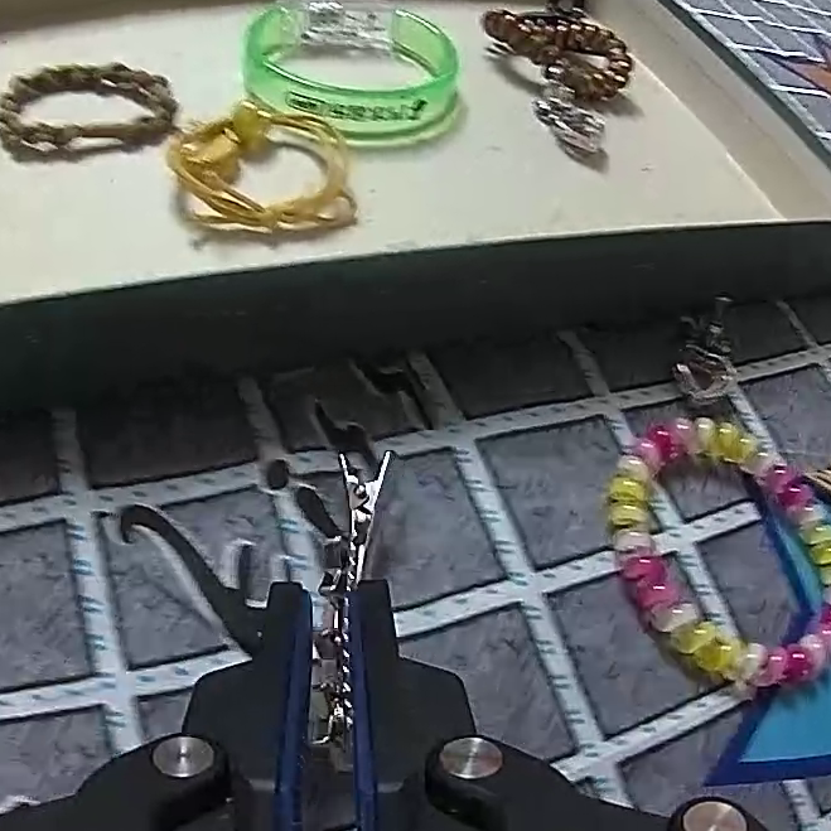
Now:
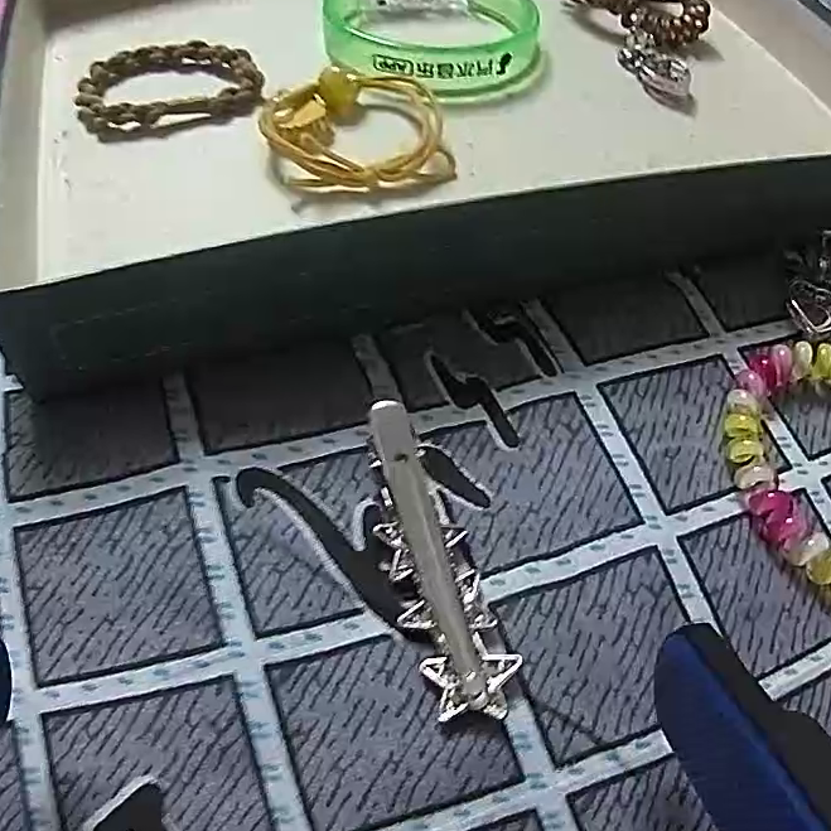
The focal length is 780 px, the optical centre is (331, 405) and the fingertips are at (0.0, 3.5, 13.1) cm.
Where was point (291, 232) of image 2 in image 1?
[186, 273]
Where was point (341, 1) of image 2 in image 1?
[265, 33]
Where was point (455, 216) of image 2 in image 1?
[350, 265]
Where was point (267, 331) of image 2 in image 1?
[156, 368]
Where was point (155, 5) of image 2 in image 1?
[84, 22]
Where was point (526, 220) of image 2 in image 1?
[421, 272]
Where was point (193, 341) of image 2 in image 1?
[83, 374]
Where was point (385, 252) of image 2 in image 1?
[277, 296]
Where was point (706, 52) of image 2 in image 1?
[626, 107]
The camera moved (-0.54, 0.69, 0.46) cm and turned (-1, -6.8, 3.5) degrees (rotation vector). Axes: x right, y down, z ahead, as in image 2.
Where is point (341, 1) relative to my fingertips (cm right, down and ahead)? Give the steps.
Match in image 1: (265, 33)
Lens distortion: too large to triangulate
Depth by eye ≈ 25.0 cm
Right of the camera ≈ 0.3 cm
Down from the camera ≈ -14.3 cm
From the fingertips = (right, down, depth) − fingertips = (0.3, -14.3, 25.0) − (0.0, 3.5, 13.1) = (0.3, -17.8, 11.9) cm
Between the fingers? no
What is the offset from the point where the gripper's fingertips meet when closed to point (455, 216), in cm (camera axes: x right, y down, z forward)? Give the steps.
Match in image 1: (350, 265)
Lens distortion: too large to triangulate
Depth by eye ≈ 15.3 cm
Right of the camera = (x − centre x) × depth ÷ focal length = (455 − 331) × 15.3 ÷ 780 = 2.4 cm
Down from the camera = (y − centre y) × depth ÷ focal length = (216 − 405) × 15.3 ÷ 780 = -3.7 cm
From the fingertips = (right, down, depth) − fingertips = (2.4, -3.7, 15.3) − (0.0, 3.5, 13.1) = (2.4, -7.2, 2.2) cm
Between the fingers? no
